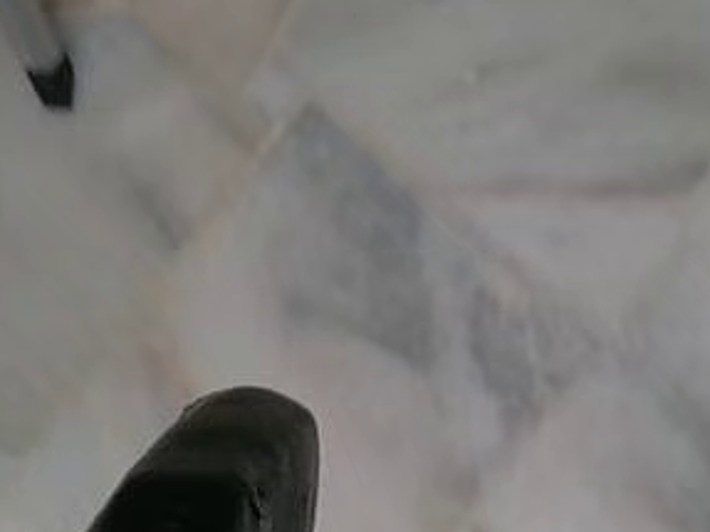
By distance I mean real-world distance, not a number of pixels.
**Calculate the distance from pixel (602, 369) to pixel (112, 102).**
0.383 m

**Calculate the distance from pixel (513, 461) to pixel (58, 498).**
0.324 m

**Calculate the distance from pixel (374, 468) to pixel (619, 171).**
0.254 m

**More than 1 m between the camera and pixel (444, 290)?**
no

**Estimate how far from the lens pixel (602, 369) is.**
0.638 m

